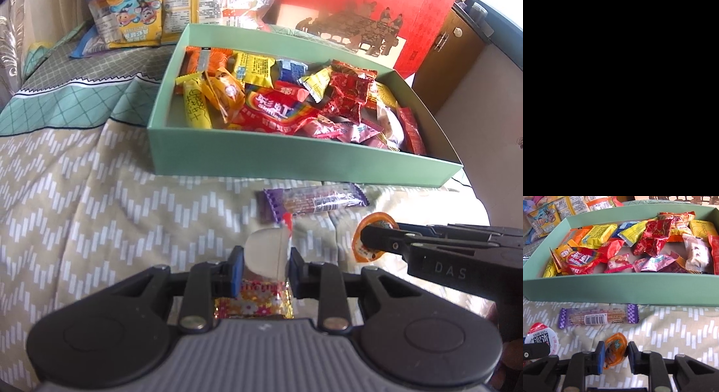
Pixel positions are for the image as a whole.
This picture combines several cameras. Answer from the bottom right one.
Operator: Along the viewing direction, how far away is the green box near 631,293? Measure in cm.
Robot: 19.3 centimeters
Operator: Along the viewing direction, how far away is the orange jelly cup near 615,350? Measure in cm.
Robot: 12.9 centimeters
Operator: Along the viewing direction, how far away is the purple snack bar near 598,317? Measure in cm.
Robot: 20.3 centimeters
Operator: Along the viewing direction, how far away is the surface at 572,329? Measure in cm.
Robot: 20.3 centimeters
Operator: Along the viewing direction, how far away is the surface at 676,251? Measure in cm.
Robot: 26.3 centimeters
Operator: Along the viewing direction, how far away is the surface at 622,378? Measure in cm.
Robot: 15.2 centimeters
